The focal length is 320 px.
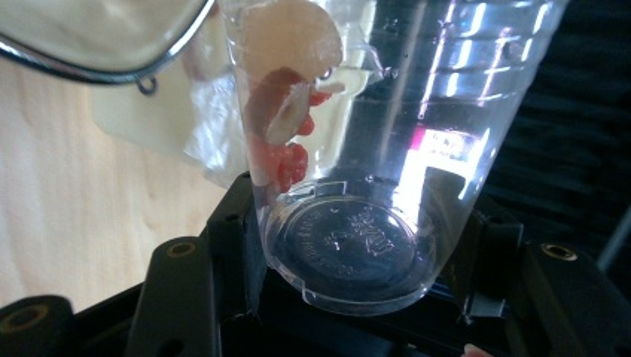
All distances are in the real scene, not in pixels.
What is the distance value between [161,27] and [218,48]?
0.253 ft

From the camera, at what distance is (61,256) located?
231mm

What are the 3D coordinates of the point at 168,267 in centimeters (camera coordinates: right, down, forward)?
(-2.8, 1.7, 6.2)

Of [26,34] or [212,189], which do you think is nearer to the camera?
[26,34]

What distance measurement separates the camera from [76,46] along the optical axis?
79 millimetres

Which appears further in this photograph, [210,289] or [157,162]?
[157,162]

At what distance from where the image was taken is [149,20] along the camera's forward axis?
0.098 m

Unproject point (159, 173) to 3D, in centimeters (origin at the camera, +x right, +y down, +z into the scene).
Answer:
(-14.5, -0.5, 30.1)

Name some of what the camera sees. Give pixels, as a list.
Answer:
- clear plastic cup (350, 149)

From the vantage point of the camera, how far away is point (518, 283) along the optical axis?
0.070 m

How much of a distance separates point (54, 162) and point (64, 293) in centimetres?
10.7

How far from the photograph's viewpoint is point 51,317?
54 millimetres

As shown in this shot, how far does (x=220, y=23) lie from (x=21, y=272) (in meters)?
0.204

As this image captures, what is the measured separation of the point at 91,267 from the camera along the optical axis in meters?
0.259

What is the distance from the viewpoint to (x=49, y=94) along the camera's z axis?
0.627 feet

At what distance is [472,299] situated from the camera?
78mm

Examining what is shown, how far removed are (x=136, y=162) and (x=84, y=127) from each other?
5.8 centimetres
